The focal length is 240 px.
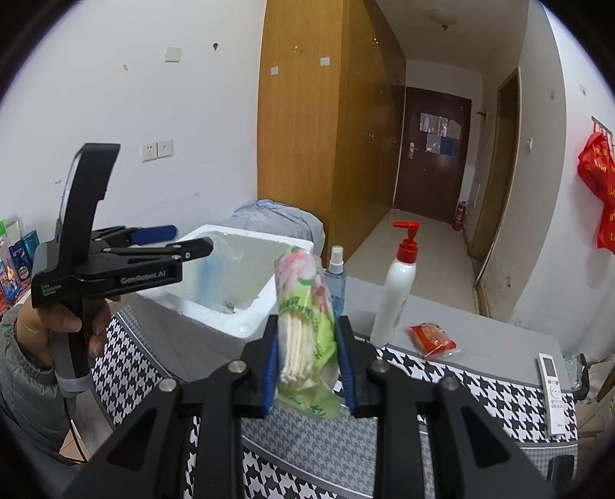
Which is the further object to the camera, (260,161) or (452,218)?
(452,218)

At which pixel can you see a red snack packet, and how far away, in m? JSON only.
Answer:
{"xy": [432, 340], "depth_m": 0.327}

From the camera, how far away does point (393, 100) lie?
2164 millimetres

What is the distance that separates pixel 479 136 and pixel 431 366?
362.7 cm

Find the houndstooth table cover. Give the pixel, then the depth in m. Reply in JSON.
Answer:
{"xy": [481, 388], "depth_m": 0.254}

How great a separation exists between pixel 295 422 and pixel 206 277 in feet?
0.787

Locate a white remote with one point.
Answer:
(554, 395)

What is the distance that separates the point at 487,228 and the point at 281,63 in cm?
253.2

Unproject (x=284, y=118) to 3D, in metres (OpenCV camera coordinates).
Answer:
(-0.147, -0.903, 1.289)

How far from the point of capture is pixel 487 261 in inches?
63.36

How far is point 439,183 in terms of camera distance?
3.052 m

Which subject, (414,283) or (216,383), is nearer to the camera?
(216,383)

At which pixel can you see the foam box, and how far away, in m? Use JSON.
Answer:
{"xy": [246, 265], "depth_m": 0.324}

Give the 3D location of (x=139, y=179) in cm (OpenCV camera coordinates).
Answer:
(-79.2, -38.5, 85.2)

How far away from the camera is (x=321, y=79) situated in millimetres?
1060

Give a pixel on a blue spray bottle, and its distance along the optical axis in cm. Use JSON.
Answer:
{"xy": [336, 280], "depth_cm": 37.7}

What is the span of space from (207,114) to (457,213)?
3.369 metres

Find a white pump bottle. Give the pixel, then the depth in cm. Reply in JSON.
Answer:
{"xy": [396, 296], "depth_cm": 29.7}

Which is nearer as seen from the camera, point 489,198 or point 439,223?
point 489,198

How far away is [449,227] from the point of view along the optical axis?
305.8 cm

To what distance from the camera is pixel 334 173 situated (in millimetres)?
1322

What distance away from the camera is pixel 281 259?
0.406ft

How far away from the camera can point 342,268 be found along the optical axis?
0.374 meters
